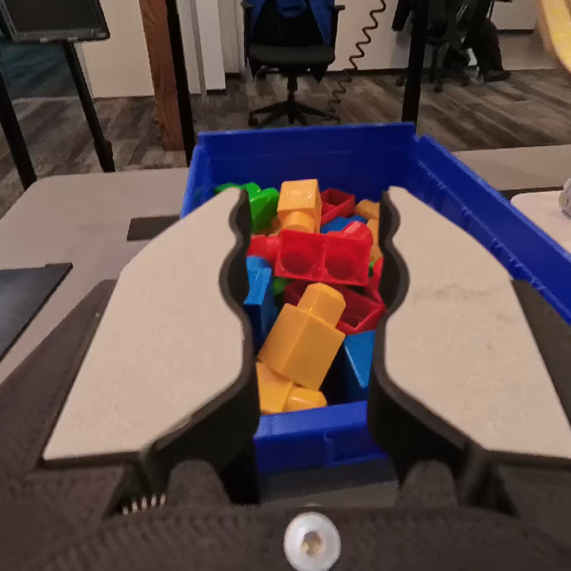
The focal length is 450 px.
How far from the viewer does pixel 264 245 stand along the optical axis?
0.314m

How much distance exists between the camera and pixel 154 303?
89 millimetres

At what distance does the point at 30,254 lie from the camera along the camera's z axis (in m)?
0.448

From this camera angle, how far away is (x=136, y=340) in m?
0.082

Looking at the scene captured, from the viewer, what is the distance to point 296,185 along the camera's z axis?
1.255 ft

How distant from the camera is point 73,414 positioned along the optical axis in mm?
71

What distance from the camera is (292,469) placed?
0.242m

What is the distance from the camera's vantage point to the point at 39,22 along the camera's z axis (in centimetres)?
97.4

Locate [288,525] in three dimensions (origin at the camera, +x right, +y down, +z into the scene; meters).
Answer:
(0.001, 0.026, 0.055)

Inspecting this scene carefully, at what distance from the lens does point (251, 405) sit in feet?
0.258
